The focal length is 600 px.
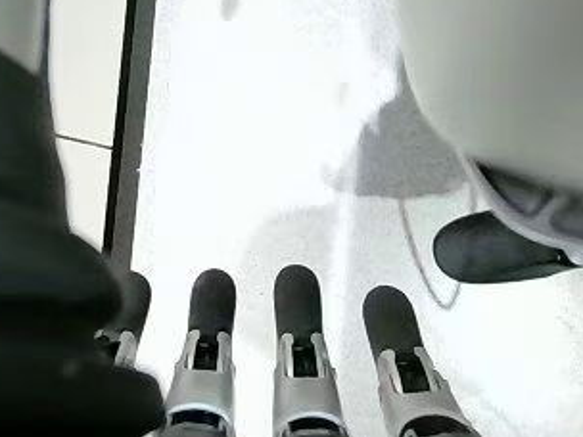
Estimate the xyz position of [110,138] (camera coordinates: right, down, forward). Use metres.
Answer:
(-0.189, -0.084, 0.615)

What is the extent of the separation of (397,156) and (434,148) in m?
0.035

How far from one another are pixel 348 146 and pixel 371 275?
0.433ft

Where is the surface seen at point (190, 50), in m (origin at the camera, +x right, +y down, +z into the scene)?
(-0.113, -0.192, 0.667)

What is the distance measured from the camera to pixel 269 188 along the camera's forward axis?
2.109 ft

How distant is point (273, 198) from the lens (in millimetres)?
641

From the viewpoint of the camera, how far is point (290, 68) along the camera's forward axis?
644 millimetres

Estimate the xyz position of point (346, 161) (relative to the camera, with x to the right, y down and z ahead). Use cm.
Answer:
(5.8, -5.9, 62.5)

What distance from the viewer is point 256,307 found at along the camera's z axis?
0.639 metres

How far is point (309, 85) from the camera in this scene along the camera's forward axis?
638 mm

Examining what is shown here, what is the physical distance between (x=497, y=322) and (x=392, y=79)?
253 mm

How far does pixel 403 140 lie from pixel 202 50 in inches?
9.68

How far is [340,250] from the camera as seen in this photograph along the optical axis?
0.621 metres

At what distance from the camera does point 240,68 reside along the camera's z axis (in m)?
0.655

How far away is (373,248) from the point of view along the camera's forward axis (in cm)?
61.4

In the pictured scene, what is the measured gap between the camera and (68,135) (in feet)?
1.805

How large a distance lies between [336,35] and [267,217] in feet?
0.682
